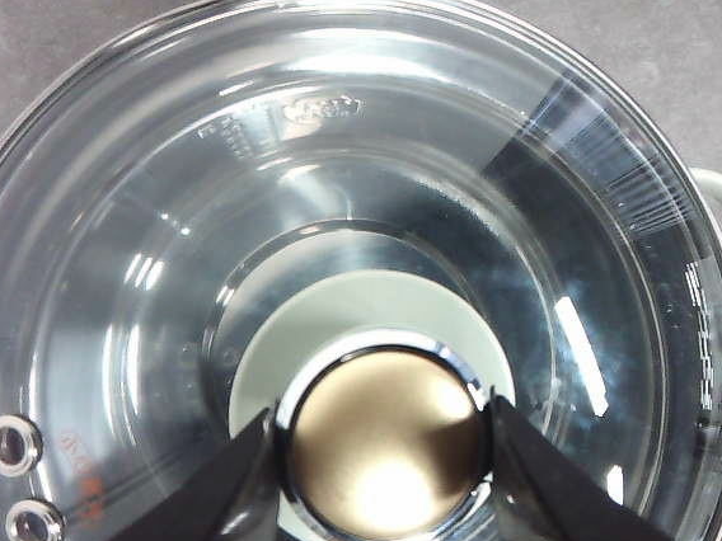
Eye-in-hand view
Prompt: Tell me how far into the scene the point at x=470, y=272 sits, measured from the camera. No need to be exact.
Response: 10in

Prompt: Estimate how far from the lens the point at x=571, y=65 is. No need to be exact.
Response: 7in

Prompt: How far is the point at x=235, y=420 from where the picture was taken? No need to be exact.
Response: 5in

Prompt: Tell me which of the point at x=423, y=244 and the point at x=406, y=508 is more distant from the lens.
Response: the point at x=423, y=244

Prompt: From where the camera stands, is the point at x=54, y=414 or the point at x=159, y=324 closer?
Response: the point at x=54, y=414

Prompt: how far between the point at x=235, y=420 and the point at x=54, y=414
No need to be exact.
Response: 3in

